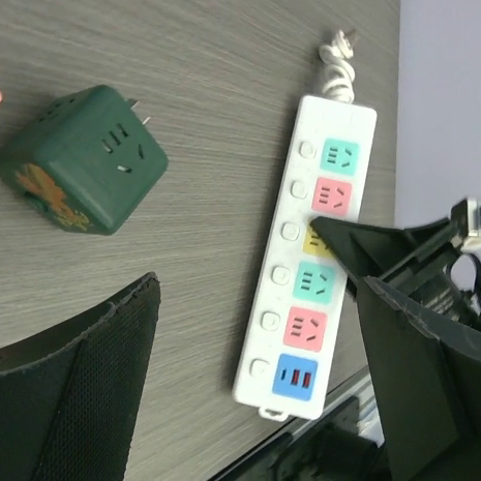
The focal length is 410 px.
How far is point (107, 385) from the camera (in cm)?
9.9
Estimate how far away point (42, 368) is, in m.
0.07
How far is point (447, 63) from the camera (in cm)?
65.3
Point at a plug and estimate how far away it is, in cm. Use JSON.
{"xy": [87, 160], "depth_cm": 19.1}
